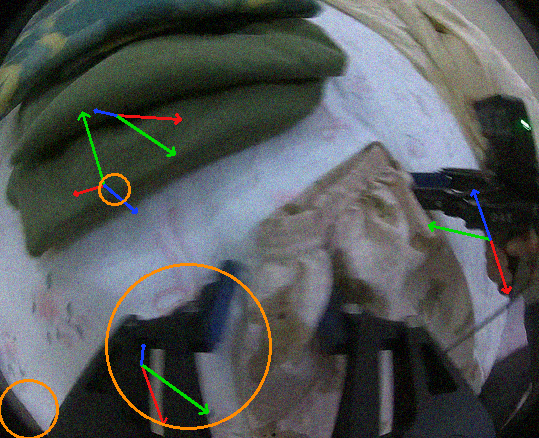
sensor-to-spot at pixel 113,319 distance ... 0.081 m
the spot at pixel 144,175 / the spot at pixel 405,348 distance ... 0.136 m
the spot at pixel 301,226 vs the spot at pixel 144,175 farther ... The spot at pixel 301,226
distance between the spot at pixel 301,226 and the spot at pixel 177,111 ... 0.092 m
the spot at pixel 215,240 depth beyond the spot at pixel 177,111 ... 0.023 m
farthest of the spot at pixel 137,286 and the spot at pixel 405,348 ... The spot at pixel 137,286
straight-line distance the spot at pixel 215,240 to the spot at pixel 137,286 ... 0.053 m
